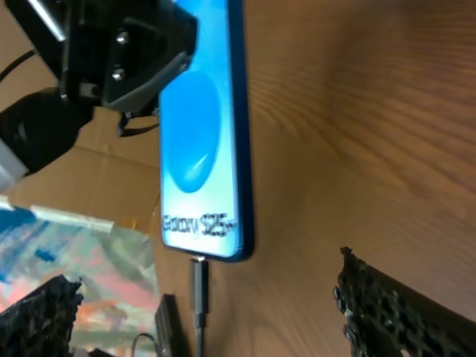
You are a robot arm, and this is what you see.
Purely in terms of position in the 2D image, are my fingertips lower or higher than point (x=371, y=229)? The fingertips are lower in the 2D image.
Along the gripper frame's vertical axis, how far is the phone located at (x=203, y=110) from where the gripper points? Move 0.041 m up.
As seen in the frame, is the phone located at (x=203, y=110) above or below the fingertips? In the frame, the phone located at (x=203, y=110) is above the fingertips.
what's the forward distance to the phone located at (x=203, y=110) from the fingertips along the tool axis About 0.058 m, forward only.
